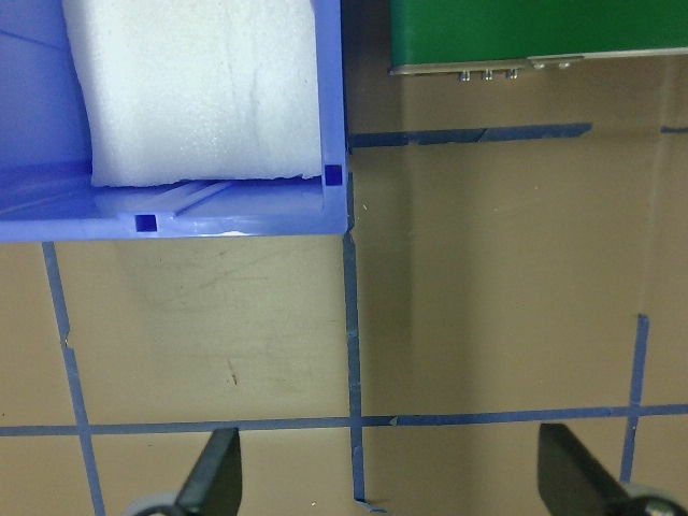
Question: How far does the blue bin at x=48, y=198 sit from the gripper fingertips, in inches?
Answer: The blue bin at x=48, y=198 lies roughly 10.4 in from the fingertips.

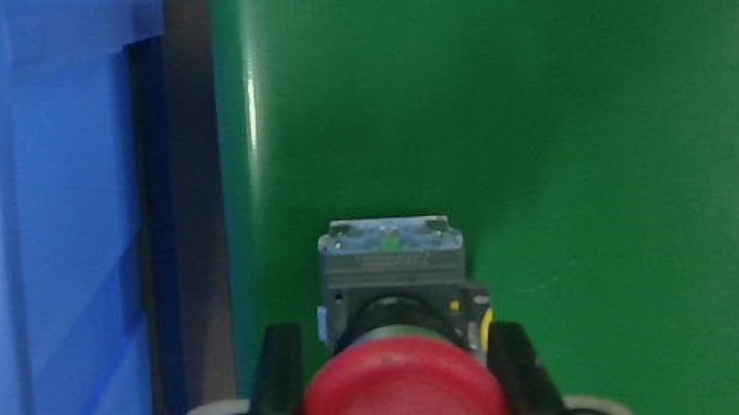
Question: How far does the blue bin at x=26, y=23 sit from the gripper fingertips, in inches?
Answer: The blue bin at x=26, y=23 lies roughly 4.2 in from the fingertips.

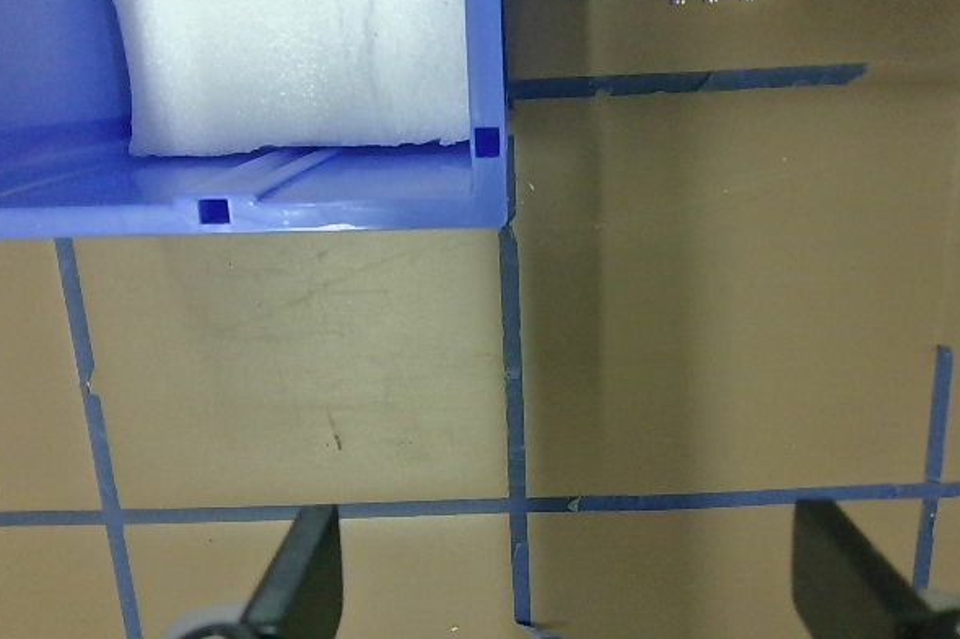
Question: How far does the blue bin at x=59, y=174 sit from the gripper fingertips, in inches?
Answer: The blue bin at x=59, y=174 lies roughly 10.4 in from the fingertips.

